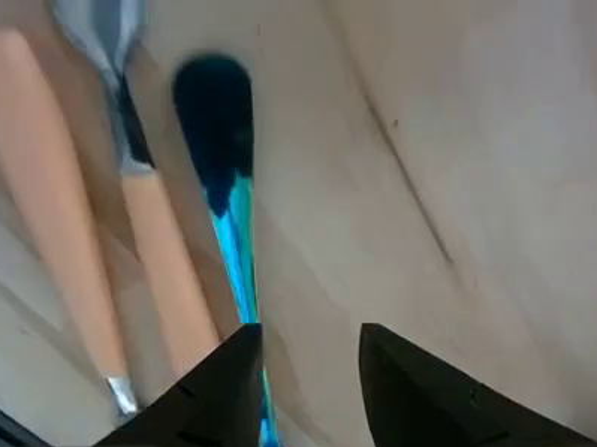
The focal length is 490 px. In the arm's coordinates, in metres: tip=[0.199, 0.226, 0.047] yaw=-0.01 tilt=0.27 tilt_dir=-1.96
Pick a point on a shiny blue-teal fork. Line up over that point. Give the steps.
Shiny blue-teal fork: pixel (231, 238)
Spot straight below the gripper: (329, 235)
Gap right in the picture: about -0.028 m
Gap up in the picture: about 0.004 m
Picture right, in the arm's axes = (cos(yaw), sin(yaw)) = (cos(-0.01), sin(-0.01)) = (1.000, -0.010)
Picture up, in the arm's axes = (-sin(yaw), cos(yaw)) = (0.010, 1.000)
Move = gap right * picture right + gap up * picture up = -0.028 * (1.000, -0.010) + 0.004 * (0.010, 1.000) = (-0.028, 0.004) m
Goal = tip + move = (0.199, 0.226) + (-0.028, 0.004) = (0.171, 0.230) m
Length of the move = sqrt((-0.028)^2 + 0.004^2) = 0.028 m
Lined up already (within 0.02 m)? 0.028 >= 0.02, so no
